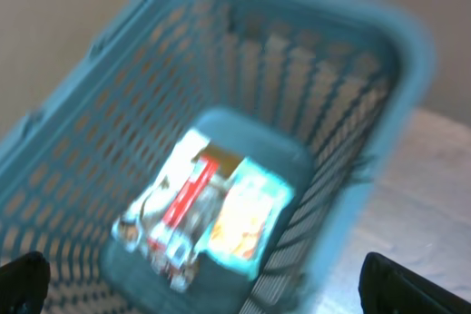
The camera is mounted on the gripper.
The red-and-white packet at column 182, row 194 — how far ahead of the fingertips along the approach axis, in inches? 12.5
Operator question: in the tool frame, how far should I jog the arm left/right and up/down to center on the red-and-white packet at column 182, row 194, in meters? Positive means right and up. -0.028, -0.170
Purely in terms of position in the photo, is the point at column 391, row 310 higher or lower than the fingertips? lower
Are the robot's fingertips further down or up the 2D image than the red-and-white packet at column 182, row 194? down
